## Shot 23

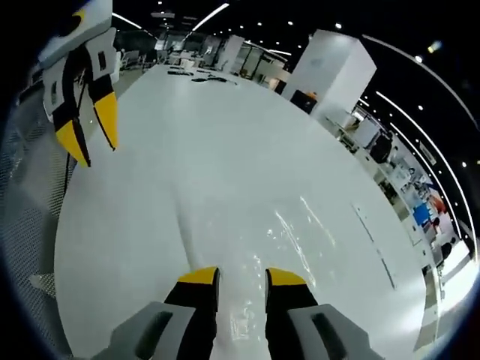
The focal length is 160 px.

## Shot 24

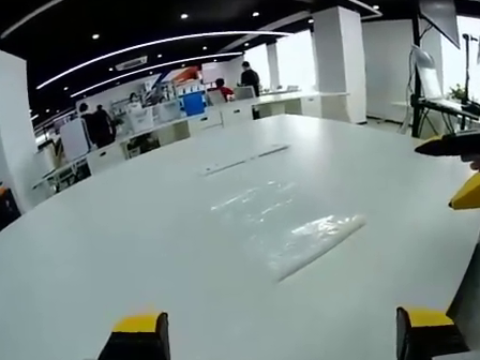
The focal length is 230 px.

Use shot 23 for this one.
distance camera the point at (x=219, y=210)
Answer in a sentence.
The point at (x=219, y=210) is at a depth of 210 millimetres.

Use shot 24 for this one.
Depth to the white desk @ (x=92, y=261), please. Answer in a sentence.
As far as I can tell, the white desk @ (x=92, y=261) is 355 millimetres from the camera.

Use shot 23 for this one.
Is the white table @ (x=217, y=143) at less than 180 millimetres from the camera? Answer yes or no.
no

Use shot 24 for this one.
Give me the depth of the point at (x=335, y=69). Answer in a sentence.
The picture puts the point at (x=335, y=69) at a depth of 3526 millimetres.

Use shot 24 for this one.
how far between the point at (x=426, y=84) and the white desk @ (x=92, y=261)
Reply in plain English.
Straight-line distance, the point at (x=426, y=84) to the white desk @ (x=92, y=261): 1311 millimetres.

